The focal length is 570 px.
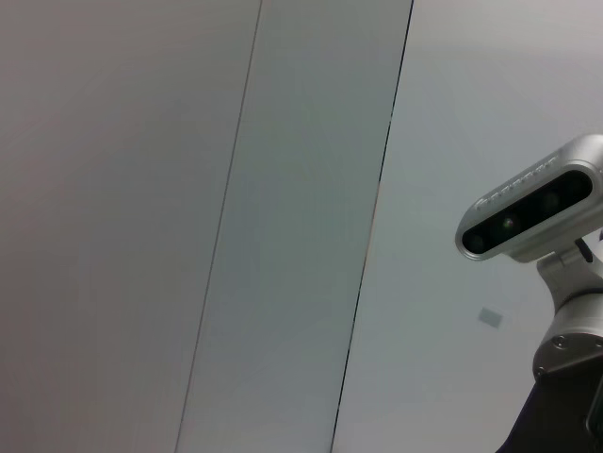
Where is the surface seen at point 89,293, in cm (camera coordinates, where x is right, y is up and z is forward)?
(-14.9, -4.7, 41.8)

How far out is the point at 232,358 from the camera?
1.959 ft

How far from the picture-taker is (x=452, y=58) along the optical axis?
2.822 ft

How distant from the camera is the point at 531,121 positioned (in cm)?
80.8

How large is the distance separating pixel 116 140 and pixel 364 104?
0.449 metres

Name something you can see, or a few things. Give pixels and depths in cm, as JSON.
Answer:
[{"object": "grey panelled wall", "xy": [189, 227], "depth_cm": 50.5}]

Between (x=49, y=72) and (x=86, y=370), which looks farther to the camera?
(x=86, y=370)

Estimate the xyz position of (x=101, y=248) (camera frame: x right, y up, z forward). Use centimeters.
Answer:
(-14.2, -1.4, 42.2)

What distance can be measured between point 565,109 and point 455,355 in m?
0.374

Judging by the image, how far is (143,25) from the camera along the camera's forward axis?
42.7 cm

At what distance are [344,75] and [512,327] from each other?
411 millimetres

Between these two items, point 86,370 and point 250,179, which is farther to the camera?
point 250,179

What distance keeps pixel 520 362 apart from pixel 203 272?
0.491 meters

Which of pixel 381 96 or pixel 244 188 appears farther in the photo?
pixel 381 96

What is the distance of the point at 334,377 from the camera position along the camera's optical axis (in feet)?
2.804

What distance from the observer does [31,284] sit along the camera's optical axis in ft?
1.235

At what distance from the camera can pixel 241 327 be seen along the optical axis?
60.3 centimetres

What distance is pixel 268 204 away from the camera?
24.15 inches
